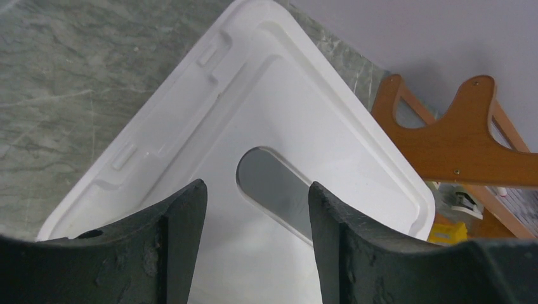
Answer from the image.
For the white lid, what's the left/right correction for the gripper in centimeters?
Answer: 0.3 cm left
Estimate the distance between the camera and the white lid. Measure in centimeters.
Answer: approximately 17.4 cm
